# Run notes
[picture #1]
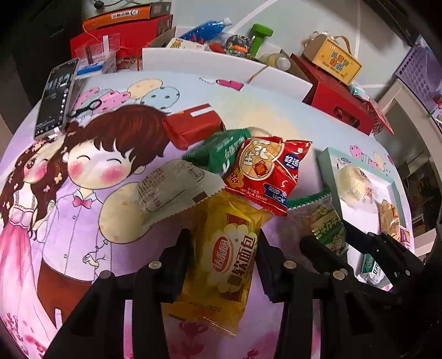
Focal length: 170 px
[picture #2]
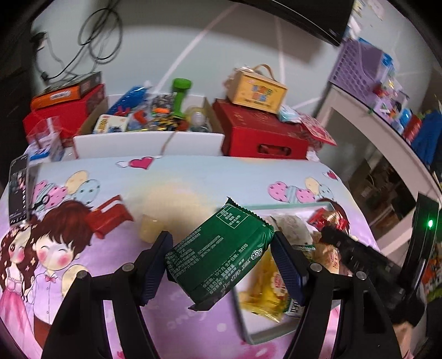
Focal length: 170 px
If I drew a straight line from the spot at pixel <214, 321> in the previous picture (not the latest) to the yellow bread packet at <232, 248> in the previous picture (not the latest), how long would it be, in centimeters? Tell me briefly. Roughly 5.5 cm.
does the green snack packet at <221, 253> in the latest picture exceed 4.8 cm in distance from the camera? yes
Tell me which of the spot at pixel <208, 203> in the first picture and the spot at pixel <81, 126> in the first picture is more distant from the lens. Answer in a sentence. The spot at pixel <81, 126> in the first picture is deeper.
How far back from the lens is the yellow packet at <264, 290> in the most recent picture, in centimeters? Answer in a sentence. The yellow packet at <264, 290> in the most recent picture sits about 19.5 cm away.
